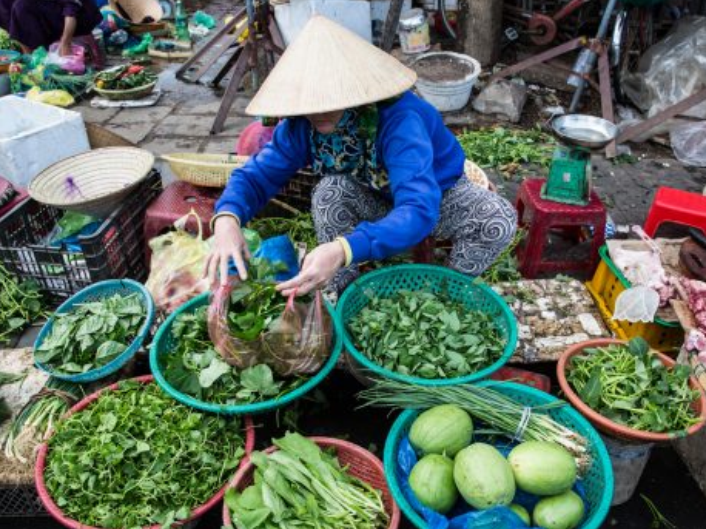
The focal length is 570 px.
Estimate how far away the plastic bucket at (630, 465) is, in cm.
237.7
